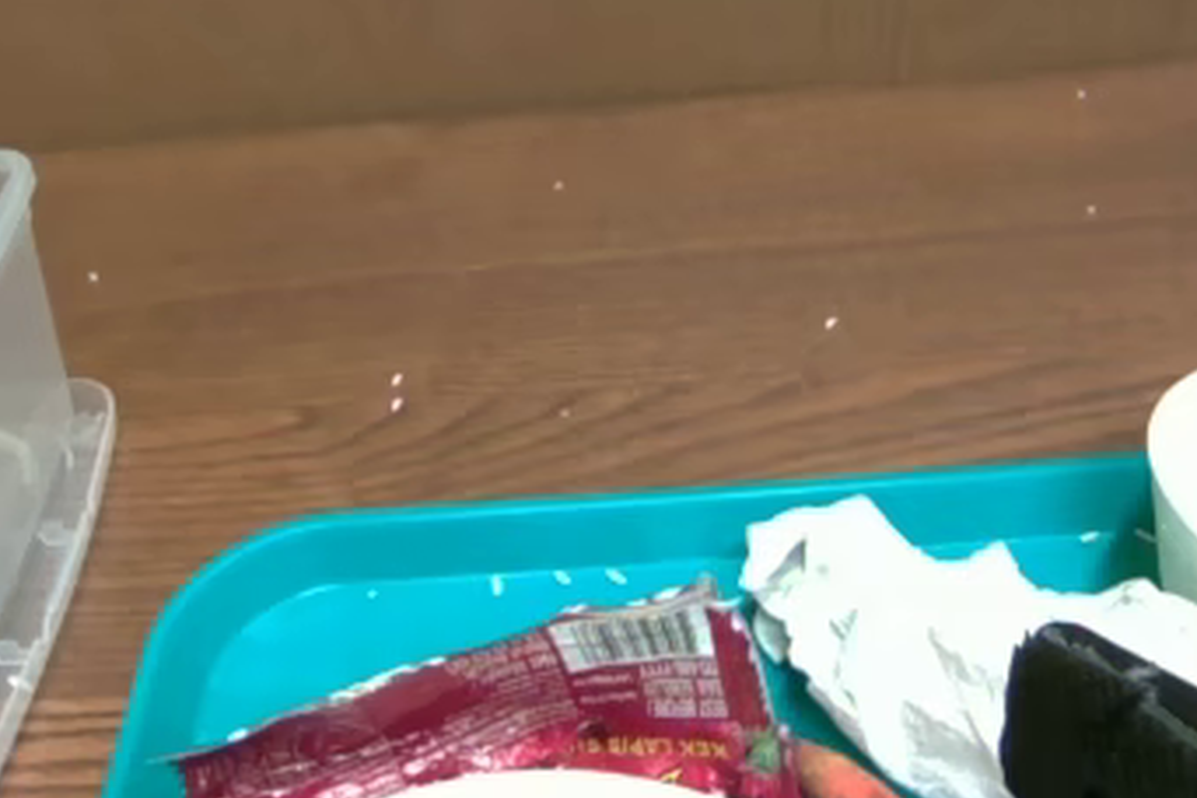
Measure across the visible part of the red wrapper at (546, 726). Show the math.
True size ≈ 13.0 cm
Opposite edges: (178, 766), (766, 703)
Size in pixels = √((766 - 178)² + (766 - 703)²) = 591 px
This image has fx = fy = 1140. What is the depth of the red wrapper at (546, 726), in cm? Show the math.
Depth = focal length × true size / size in pixels = 1140 × 13.0 / 591 = 25.1 cm
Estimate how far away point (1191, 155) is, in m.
0.503
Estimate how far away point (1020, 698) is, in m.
0.094
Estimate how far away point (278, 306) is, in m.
0.469
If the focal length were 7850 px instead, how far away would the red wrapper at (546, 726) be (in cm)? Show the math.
Depth = focal length × true size / size in pixels = 7850 × 13.0 / 591 = 172.7 cm
